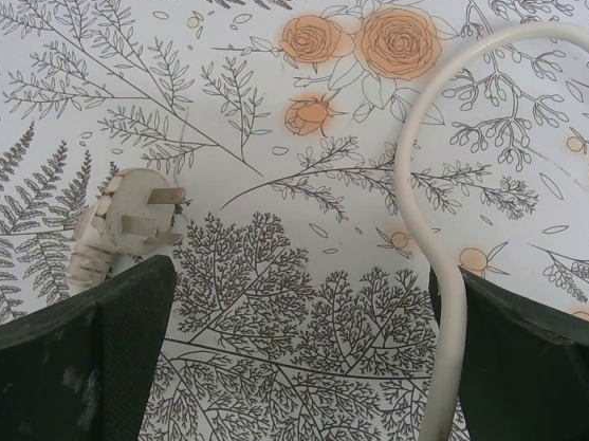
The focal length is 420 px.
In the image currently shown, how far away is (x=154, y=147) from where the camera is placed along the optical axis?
7.21 inches

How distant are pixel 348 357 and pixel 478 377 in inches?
2.43

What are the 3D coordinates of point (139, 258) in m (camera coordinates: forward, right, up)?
(0.170, -0.064, -0.016)

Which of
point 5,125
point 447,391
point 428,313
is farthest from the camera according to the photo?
point 5,125

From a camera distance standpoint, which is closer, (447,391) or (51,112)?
(447,391)

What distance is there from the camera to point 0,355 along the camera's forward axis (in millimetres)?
65

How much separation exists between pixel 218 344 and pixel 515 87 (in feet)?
0.56

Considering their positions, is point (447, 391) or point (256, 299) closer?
point (447, 391)

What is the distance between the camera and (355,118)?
183mm

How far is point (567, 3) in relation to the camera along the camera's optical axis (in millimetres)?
194

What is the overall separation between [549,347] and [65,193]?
18.3 centimetres

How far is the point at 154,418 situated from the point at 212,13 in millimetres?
181

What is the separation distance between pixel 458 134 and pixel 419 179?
0.03 metres

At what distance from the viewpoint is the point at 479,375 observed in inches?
4.15

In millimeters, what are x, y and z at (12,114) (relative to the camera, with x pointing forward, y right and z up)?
(189, -130, 49)

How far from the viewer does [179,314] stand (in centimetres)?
16.6

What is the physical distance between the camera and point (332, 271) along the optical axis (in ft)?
0.55

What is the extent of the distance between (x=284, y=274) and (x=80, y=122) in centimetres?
11.6

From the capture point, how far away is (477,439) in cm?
10.7

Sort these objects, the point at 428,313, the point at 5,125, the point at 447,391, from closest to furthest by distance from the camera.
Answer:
the point at 447,391 → the point at 428,313 → the point at 5,125

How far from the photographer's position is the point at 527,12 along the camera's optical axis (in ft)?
0.64

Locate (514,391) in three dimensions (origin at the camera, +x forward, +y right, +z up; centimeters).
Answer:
(8.8, 4.7, -3.6)

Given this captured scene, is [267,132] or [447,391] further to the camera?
[267,132]
